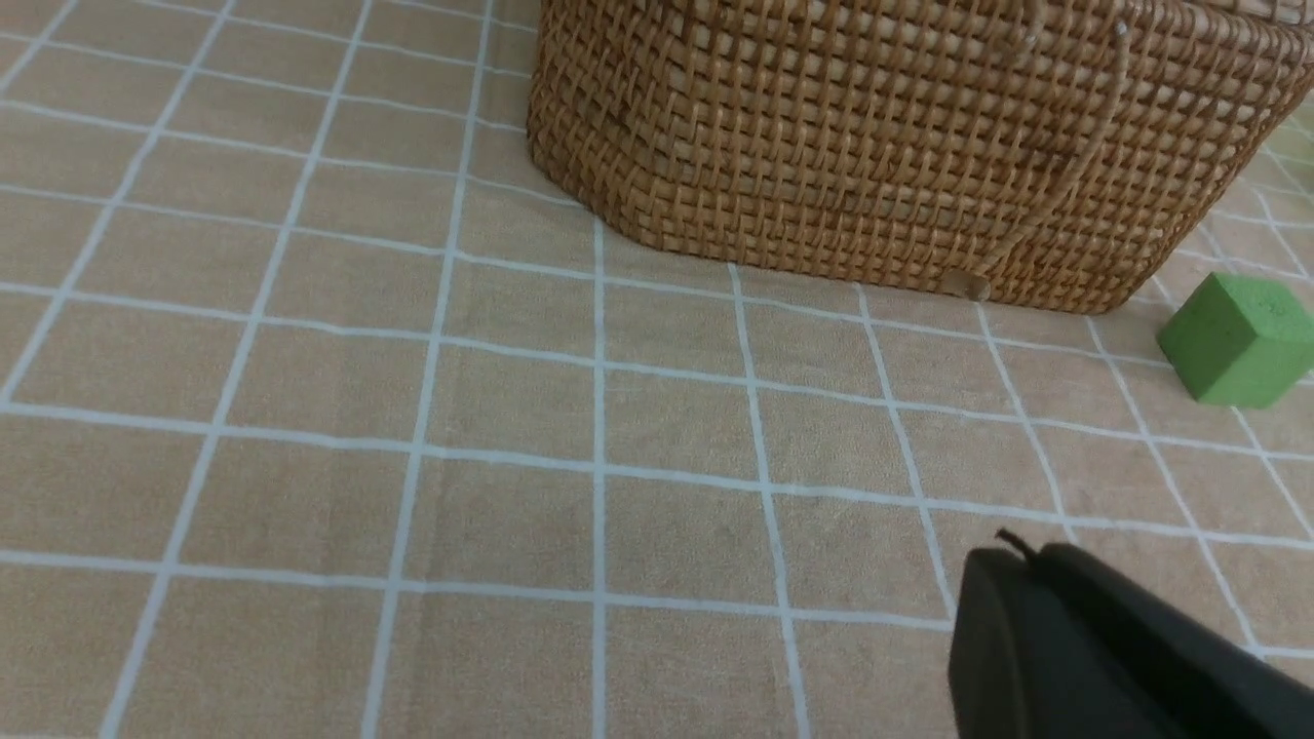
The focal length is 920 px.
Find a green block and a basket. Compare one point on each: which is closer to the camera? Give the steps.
Green block: pixel (1237, 338), depth: about 32.9 cm
Basket: pixel (902, 154), depth: about 29.6 cm
Depths: 29.6 < 32.9
Closer to the camera: basket
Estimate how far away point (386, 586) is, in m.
0.212
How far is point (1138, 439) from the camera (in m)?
0.319
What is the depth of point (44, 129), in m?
0.287
